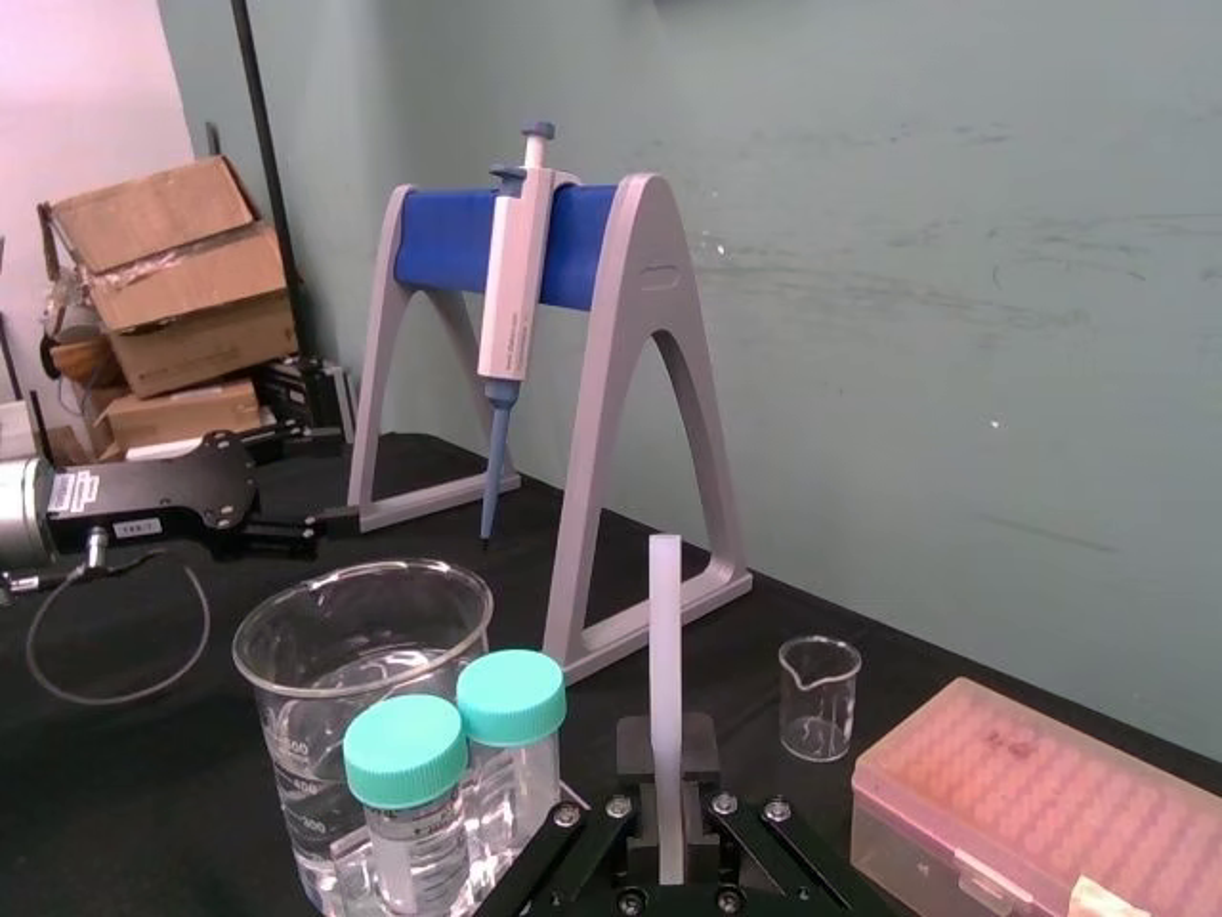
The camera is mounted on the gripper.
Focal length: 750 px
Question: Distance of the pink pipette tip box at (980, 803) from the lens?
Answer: 27.5 cm

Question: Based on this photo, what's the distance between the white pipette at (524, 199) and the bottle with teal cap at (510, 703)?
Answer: 29.4 cm

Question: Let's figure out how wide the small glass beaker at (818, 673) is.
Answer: 3.3 cm

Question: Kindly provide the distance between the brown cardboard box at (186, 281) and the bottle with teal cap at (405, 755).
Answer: 171.6 cm

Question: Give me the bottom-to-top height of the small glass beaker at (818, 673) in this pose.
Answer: 4.9 cm

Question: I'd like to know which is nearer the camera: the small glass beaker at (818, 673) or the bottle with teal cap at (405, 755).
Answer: The bottle with teal cap

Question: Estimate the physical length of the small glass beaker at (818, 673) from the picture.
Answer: 6.0 cm

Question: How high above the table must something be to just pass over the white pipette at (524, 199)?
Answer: 27.2 cm

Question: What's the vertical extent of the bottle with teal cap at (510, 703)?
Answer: 12.4 cm

